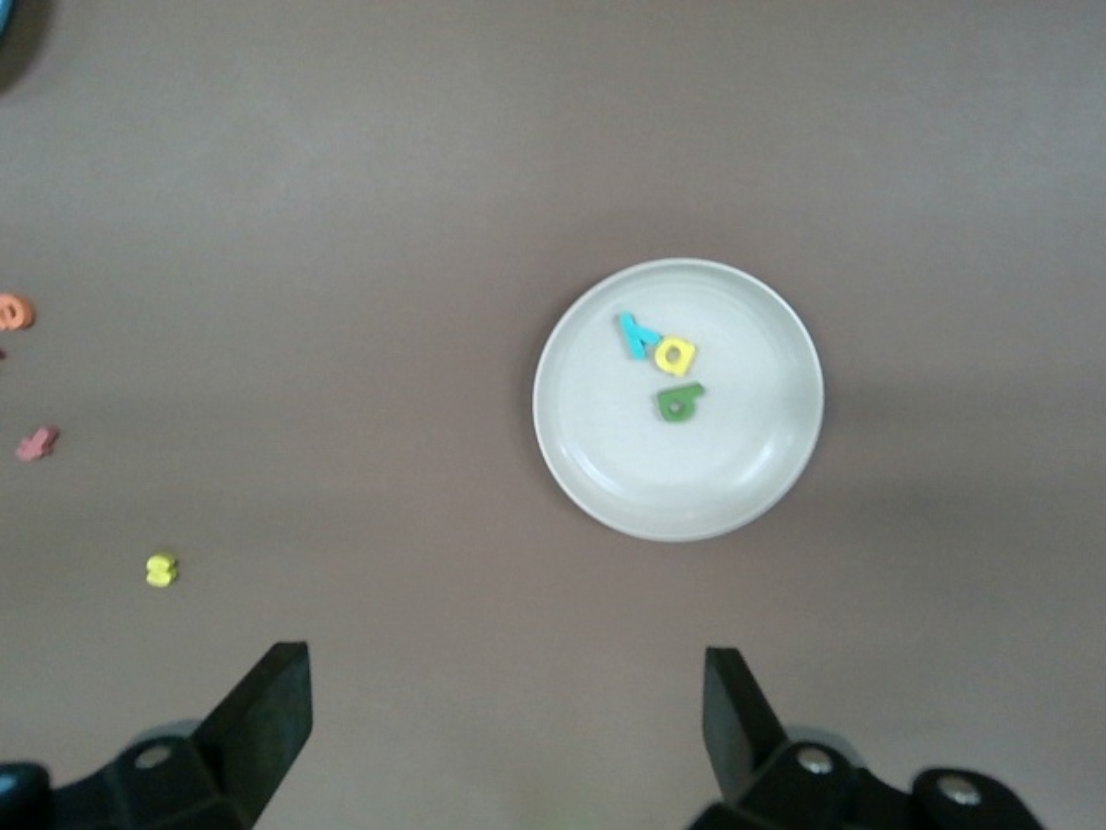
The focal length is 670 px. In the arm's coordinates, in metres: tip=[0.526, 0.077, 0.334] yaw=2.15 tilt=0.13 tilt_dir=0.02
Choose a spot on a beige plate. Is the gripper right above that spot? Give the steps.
Beige plate: pixel (605, 486)
Going straight down, the gripper lands at: (567, 401)
Error right in the picture: about 0.028 m
Error up in the picture: about -0.064 m
Picture right, in the arm's axes = (cos(yaw), sin(yaw)) = (cos(2.15), sin(2.15)) = (-0.547, 0.837)
Picture up, in the arm's axes = (-sin(yaw), cos(yaw)) = (-0.837, -0.547)
Move = error right * picture right + error up * picture up = 0.028 * (-0.547, 0.837) + (-0.064) * (-0.837, -0.547) = (0.038, 0.058) m
Goal = tip + move = (0.526, 0.077) + (0.038, 0.058) = (0.564, 0.135) m
Length of the move = sqrt(0.038^2 + 0.058^2) = 0.069 m
Lined up (within 0.02 m)? 0.069 >= 0.02, so no
